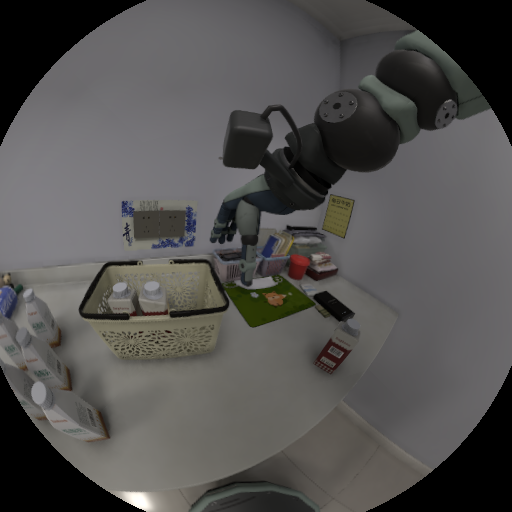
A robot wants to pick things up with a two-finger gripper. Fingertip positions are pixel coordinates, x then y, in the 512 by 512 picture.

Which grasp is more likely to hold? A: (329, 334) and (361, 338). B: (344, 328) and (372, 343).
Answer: A

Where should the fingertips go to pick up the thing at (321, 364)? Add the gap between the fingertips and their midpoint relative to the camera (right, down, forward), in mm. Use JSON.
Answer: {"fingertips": [[331, 326], [360, 343]], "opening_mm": 73, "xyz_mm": [178, 156, 272]}

